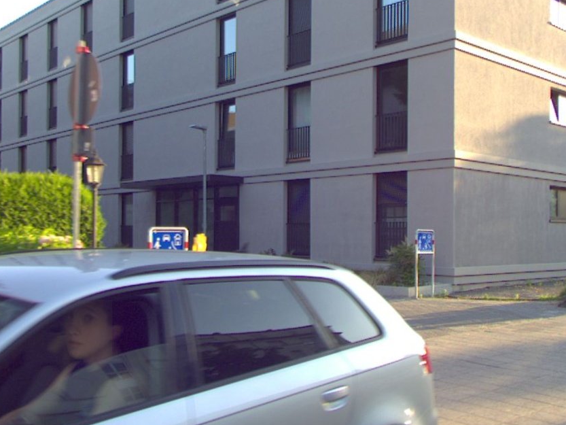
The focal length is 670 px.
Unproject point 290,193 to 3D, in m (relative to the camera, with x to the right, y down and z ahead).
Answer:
(0.21, -0.58, 21.52)

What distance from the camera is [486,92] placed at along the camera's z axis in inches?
727

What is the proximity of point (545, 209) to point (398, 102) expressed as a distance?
553cm

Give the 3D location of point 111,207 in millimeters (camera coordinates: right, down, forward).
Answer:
(-7475, -206, 28781)

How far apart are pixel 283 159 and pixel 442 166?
5.70 meters

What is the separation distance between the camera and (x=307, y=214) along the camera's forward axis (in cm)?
2110

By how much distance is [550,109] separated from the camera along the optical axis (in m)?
21.0

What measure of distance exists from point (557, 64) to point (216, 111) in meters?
11.0

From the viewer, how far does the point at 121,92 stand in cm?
2864

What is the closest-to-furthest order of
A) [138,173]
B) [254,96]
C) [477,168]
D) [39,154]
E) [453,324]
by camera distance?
[453,324] → [477,168] → [254,96] → [138,173] → [39,154]

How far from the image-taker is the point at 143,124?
27194 millimetres

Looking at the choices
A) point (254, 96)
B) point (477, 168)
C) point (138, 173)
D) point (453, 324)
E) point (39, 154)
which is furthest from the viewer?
point (39, 154)

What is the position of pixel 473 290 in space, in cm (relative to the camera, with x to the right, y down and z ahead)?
(458, 182, 1681)

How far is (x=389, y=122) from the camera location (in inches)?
746

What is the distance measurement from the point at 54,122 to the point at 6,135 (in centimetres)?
555

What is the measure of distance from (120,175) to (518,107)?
53.3 feet

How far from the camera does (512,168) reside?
19249 mm

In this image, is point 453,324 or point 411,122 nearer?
point 453,324

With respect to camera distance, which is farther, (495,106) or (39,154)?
(39,154)

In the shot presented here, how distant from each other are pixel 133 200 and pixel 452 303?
1690 cm

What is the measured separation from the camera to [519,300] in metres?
14.1

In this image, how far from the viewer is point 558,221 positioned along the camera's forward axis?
2126 cm

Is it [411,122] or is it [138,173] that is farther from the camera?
[138,173]
